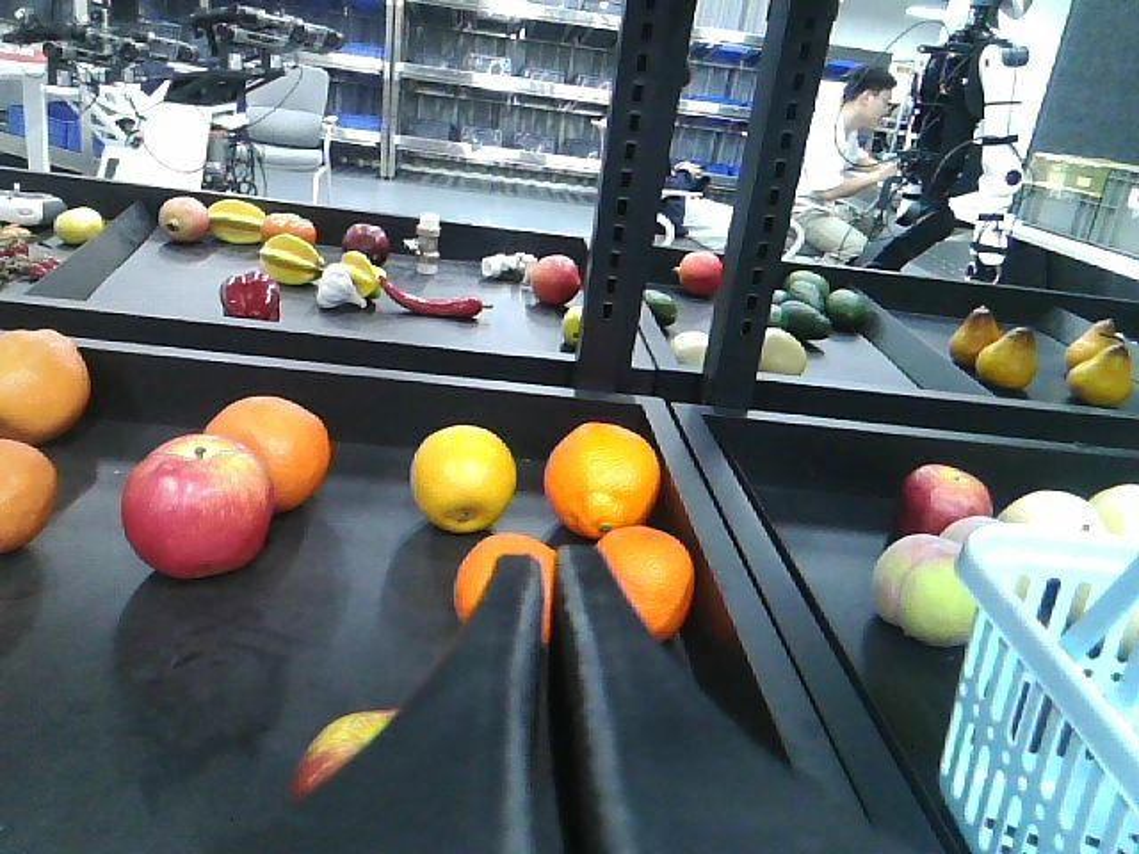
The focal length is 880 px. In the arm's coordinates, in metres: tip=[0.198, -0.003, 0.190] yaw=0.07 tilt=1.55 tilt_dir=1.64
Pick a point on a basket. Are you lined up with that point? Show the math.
Basket: at (1042, 746)
Going straight down, the gripper lands: below the picture
Offset right in the picture ≈ 0.252 m
Offset up in the picture ≈ 0.199 m
Picture right, in the arm's axes = (cos(yaw), sin(yaw)) = (cos(0.07), sin(0.07)) = (0.998, 0.070)
Picture up, in the arm's axes = (-sin(yaw), cos(yaw)) = (-0.070, 0.998)
Move = offset right × picture right + offset up × picture up = 0.252 × (0.998, 0.070) + 0.199 × (-0.070, 0.998) = (0.238, 0.216) m
Goal = tip + move = (0.198, -0.003) + (0.238, 0.216) = (0.436, 0.213) m
Length of the move = √(0.238² + 0.216²) = 0.321 m
Lined up (within 0.02 m)? 0.321 ≥ 0.02, so no
